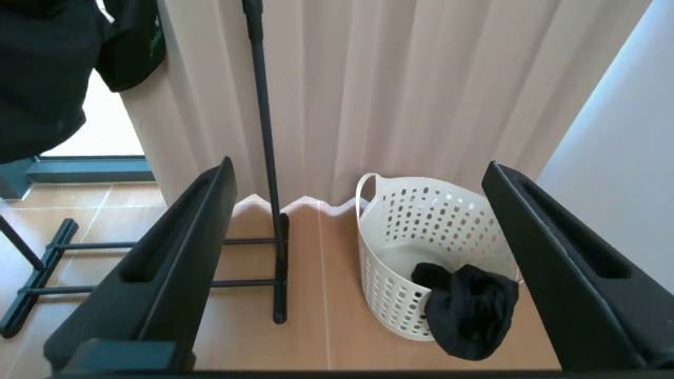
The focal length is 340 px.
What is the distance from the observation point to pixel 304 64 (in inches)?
38.10

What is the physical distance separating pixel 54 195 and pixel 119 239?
0.409 m

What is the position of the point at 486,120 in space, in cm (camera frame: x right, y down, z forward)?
(49.9, -23.7, 110.3)

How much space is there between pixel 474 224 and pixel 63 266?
51.73 inches

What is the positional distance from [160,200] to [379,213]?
867 mm

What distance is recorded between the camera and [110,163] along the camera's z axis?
4.466 feet

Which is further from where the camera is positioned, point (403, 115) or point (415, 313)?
point (403, 115)

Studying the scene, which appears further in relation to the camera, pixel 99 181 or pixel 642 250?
pixel 99 181

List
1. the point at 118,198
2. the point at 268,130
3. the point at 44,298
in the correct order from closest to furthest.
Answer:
the point at 268,130 < the point at 44,298 < the point at 118,198

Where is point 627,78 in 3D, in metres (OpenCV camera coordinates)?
(0.826, -0.323, 0.934)

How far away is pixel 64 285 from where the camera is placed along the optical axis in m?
1.045

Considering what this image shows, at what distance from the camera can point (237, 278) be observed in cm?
110.3

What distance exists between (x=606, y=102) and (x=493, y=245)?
1.861 feet

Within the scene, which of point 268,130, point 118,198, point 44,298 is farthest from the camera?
point 118,198

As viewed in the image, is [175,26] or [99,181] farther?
[99,181]

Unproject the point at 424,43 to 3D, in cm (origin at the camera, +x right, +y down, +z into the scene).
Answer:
(24.9, -40.8, 91.8)

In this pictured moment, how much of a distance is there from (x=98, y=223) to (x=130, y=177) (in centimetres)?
22.5

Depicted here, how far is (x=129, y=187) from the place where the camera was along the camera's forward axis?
53.60 inches

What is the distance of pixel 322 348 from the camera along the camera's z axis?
0.942 meters

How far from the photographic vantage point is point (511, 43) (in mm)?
927

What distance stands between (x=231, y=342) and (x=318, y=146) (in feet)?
2.159

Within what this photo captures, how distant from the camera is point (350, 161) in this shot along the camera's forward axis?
1191 mm

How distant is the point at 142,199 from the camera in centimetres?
132.1
